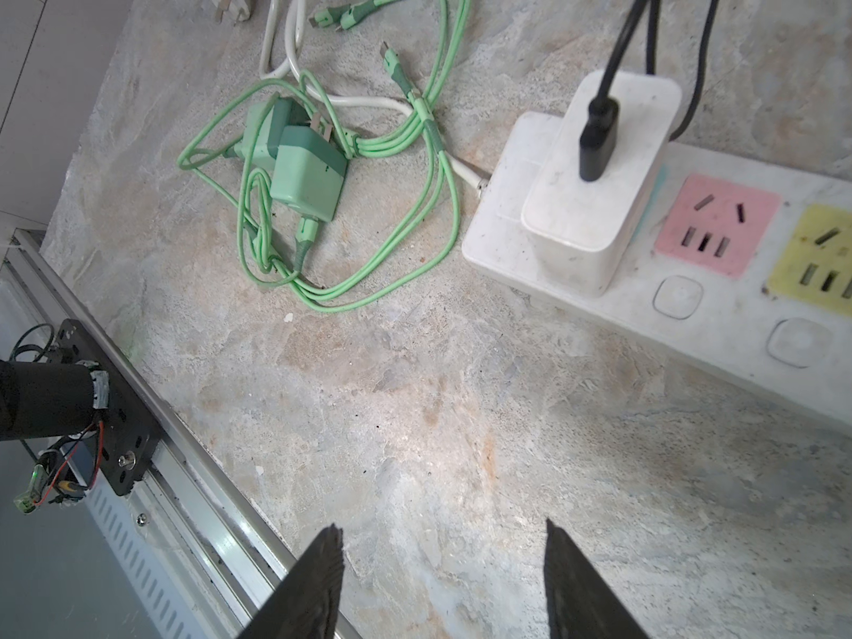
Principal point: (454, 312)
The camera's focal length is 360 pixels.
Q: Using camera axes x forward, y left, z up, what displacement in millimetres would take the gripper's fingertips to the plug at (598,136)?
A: 4, -45, 104
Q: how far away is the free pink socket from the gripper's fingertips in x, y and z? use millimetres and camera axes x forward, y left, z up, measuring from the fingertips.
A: 54, -117, 100
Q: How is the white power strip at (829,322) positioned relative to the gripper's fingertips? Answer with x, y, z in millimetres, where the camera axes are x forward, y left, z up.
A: 37, -144, 58
